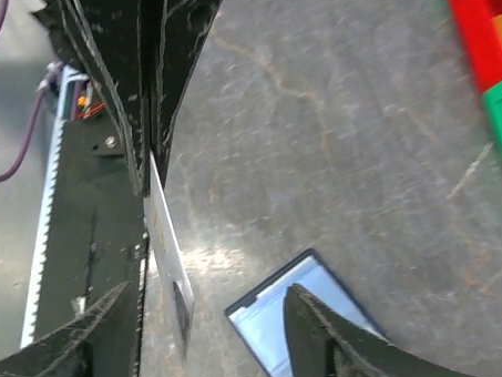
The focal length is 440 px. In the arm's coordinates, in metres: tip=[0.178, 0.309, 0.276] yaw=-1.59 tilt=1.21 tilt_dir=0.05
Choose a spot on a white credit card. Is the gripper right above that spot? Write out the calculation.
White credit card: at (176, 287)
Spot straight below the gripper: (261, 350)
Error right in the picture ≈ -0.012 m
Error up in the picture ≈ 0.003 m
Picture right, in the arm's axes = (cos(yaw), sin(yaw)) = (cos(-1.59), sin(-1.59)) = (-0.019, -1.000)
Picture up, in the arm's axes = (-sin(yaw), cos(yaw)) = (1.000, -0.019)
Move = error right × picture right + error up × picture up = -0.012 × (-0.019, -1.000) + 0.003 × (1.000, -0.019) = (0.003, 0.012) m
Target = tip + move = (0.178, 0.309) + (0.003, 0.012) = (0.181, 0.321) m
Distance to move = √(0.003² + 0.012²) = 0.012 m
Lined up (within 0.02 m)? 0.012 < 0.02, so yes
